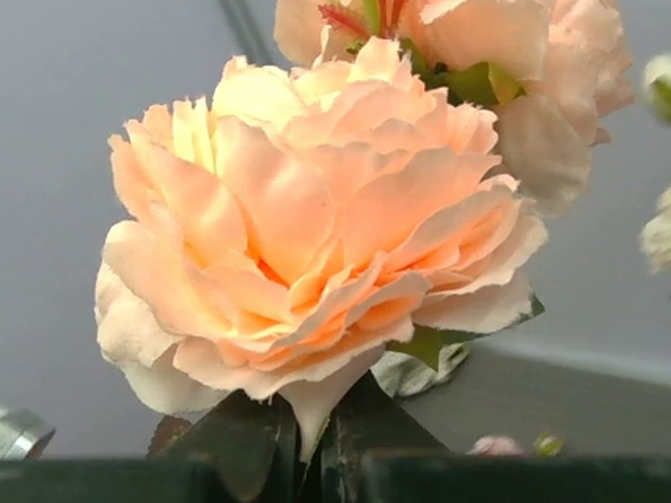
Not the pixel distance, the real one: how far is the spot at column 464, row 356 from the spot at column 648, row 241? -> Close to 657 mm.
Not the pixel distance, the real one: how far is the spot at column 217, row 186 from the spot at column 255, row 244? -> Close to 10 mm.
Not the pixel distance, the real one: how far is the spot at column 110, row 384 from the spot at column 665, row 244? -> Close to 721 mm.
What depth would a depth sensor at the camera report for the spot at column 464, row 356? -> It's 1001 mm away.
